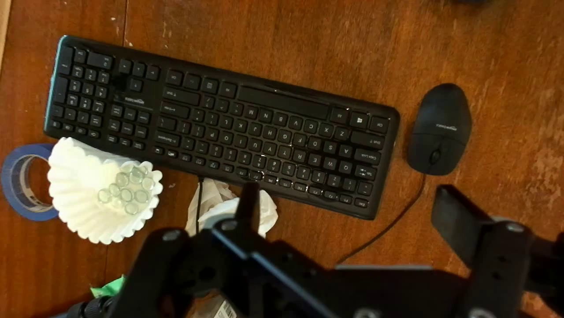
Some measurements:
If the photo were flipped horizontally, which side would the black wired mouse be on, right or left?
A) left B) right
A
Is the black wired mouse closer to the image's right edge than to its left edge?
A) no B) yes
B
A sideways reach starts at the crumpled tissue and ends at the blue tape roll. Which image direction is that, left or right?
A) right B) left
B
One person says the crumpled tissue is left of the blue tape roll in the camera view; another says right. Which word did the mistaken person use: left or right?
A) right B) left
B
